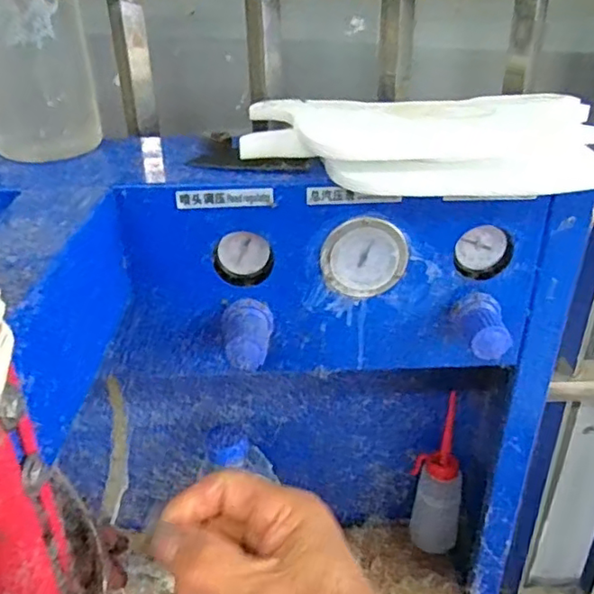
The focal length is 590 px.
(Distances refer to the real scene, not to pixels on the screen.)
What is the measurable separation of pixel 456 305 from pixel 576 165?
0.118 metres

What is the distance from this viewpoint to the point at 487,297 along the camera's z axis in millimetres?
415

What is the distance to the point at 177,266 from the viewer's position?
0.397 m

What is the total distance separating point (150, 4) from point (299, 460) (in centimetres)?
47.2

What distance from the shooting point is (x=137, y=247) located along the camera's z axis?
1.263 ft

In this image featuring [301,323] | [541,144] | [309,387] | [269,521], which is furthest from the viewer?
[309,387]

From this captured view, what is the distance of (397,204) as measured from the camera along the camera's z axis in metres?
0.379

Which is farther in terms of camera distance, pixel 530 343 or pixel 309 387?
pixel 309 387

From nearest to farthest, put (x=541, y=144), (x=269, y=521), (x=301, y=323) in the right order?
(x=269, y=521) < (x=541, y=144) < (x=301, y=323)

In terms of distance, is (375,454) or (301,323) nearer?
(301,323)

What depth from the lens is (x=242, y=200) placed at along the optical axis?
37.5cm

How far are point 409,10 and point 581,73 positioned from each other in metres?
0.266

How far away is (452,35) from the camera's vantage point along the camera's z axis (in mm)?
589

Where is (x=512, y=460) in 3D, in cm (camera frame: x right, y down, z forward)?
(18.1, 13.7, 49.6)

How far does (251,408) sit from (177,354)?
0.600 ft

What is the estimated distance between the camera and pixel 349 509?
0.660 metres

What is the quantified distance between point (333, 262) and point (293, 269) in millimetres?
28

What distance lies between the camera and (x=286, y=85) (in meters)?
0.586

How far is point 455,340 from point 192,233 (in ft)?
0.659

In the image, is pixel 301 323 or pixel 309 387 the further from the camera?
pixel 309 387

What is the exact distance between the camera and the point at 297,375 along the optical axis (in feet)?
1.886

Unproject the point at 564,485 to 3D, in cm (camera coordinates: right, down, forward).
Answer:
(33.9, 23.8, 74.7)

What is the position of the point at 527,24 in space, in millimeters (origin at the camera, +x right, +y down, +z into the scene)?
(176, -208, 451)
